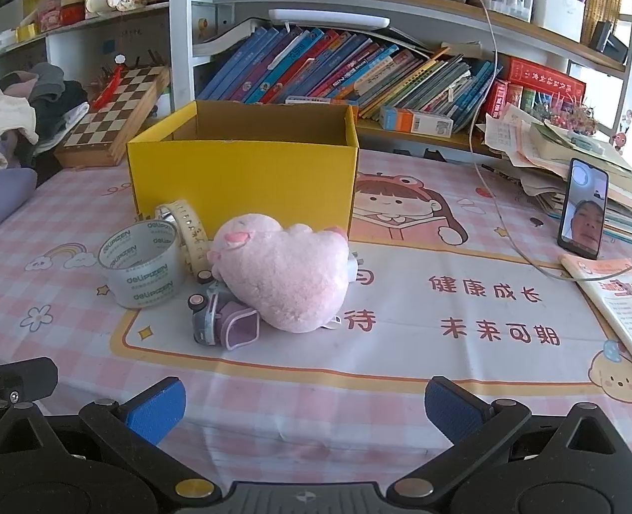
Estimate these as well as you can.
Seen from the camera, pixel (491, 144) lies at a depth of 564 mm.
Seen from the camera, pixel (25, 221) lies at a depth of 432 mm.
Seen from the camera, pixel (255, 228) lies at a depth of 268 mm.
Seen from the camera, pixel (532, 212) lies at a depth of 548 mm.
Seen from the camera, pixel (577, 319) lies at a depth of 337 mm.
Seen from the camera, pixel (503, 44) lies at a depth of 751 mm.
